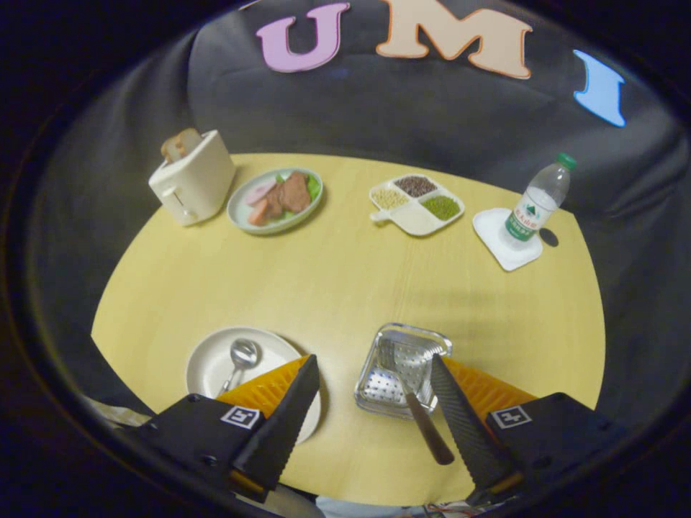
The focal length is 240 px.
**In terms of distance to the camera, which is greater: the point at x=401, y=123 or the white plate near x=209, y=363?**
Probably the point at x=401, y=123.

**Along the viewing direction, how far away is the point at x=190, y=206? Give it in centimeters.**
I'd estimate 43.8 centimeters.

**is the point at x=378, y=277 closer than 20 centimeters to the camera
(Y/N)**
N.

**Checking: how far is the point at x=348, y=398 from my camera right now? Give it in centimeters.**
Around 26.1 centimeters.

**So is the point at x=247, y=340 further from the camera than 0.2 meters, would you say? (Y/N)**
Y.

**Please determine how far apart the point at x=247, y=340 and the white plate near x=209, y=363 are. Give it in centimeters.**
I get 8.9 centimeters.

